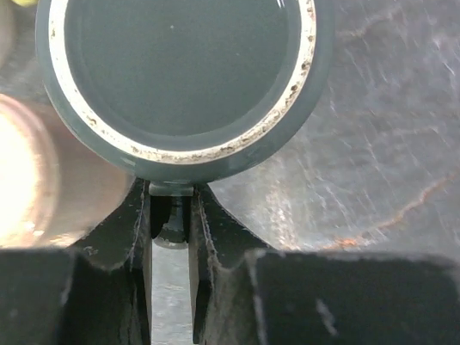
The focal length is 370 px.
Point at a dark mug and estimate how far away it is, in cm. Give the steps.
Location: (185, 15)
Endpoints: (39, 59), (330, 59)
Span in pixels = 330 - 39 = 291 px
Physical span ≈ 7.7 cm
Depth = focal length * physical span / span in pixels = 370 * 7.7 / 291 = 9.8 cm
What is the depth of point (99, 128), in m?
0.101
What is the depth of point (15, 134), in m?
0.168
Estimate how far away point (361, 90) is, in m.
0.254
